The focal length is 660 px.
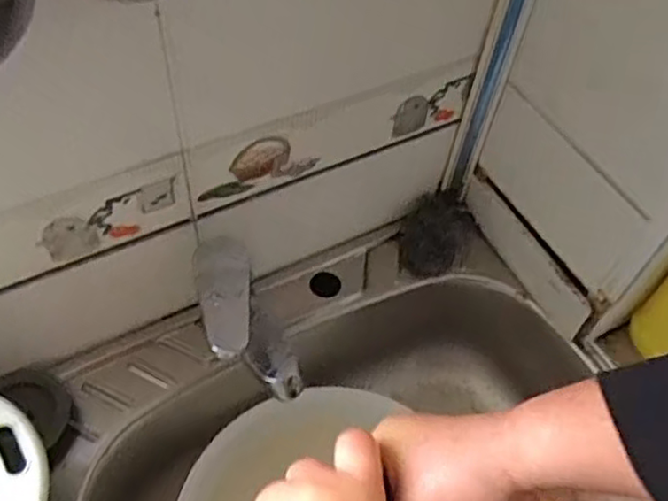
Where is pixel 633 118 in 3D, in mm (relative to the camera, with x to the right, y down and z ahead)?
(228, -101, 501)

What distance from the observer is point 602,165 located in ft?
1.738

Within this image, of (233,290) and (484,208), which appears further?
(484,208)

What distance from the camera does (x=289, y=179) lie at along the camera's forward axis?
0.557 meters

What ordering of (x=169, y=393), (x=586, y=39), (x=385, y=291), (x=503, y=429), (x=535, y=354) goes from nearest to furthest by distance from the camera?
1. (x=503, y=429)
2. (x=586, y=39)
3. (x=169, y=393)
4. (x=385, y=291)
5. (x=535, y=354)

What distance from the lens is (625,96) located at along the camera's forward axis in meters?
0.498

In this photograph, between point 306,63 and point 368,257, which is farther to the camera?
point 368,257

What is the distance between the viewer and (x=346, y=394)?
2.296 ft

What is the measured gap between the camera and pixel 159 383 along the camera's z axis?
1.940ft

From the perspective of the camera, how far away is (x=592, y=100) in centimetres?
51.3

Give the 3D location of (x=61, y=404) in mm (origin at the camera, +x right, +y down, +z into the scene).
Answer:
(-233, 132, 565)

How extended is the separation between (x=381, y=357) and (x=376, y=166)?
0.224 m

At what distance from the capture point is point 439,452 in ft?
1.173

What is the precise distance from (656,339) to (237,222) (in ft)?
1.352

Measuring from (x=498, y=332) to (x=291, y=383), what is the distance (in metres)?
0.326

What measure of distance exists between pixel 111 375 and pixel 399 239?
0.310 metres

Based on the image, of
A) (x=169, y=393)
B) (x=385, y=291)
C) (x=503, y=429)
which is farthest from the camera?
(x=385, y=291)

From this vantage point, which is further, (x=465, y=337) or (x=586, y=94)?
(x=465, y=337)

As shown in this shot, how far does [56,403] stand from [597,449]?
1.443 feet

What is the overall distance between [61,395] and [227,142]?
27.0 cm

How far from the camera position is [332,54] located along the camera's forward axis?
1.912 feet

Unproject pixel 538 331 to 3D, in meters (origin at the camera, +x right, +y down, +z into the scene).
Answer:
(0.225, 0.089, 0.725)

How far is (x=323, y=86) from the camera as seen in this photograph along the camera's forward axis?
0.612m
